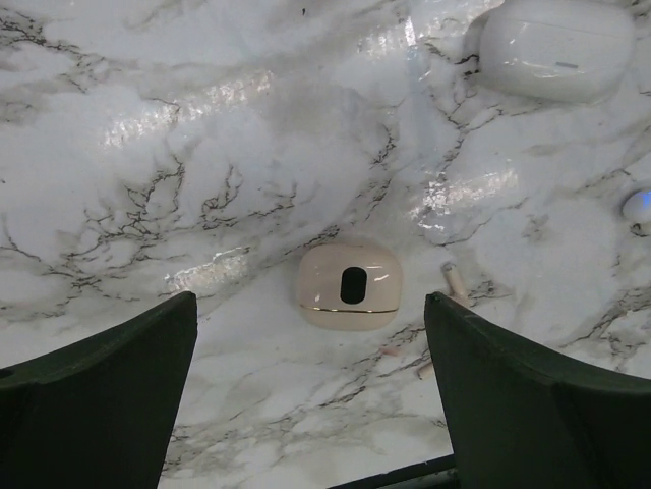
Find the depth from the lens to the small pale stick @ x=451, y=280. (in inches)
8.6 inches
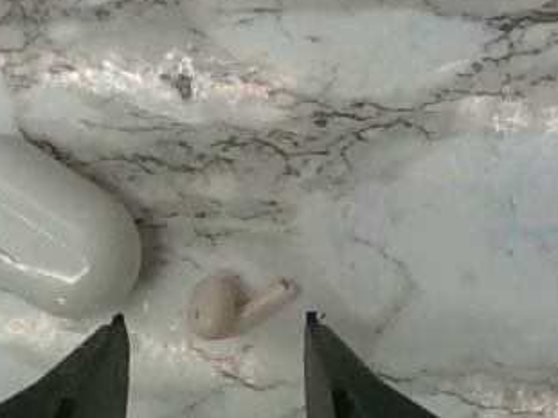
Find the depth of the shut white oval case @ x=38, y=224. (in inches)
7.7 inches
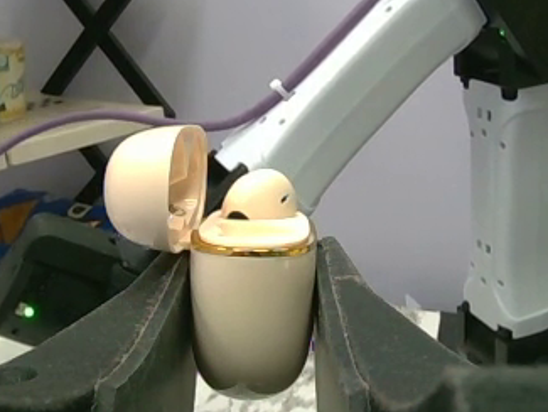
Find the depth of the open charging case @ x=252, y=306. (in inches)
4.0 inches
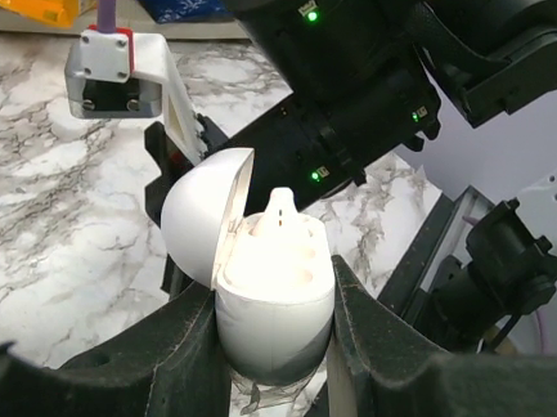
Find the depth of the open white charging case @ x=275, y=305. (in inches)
3.5 inches
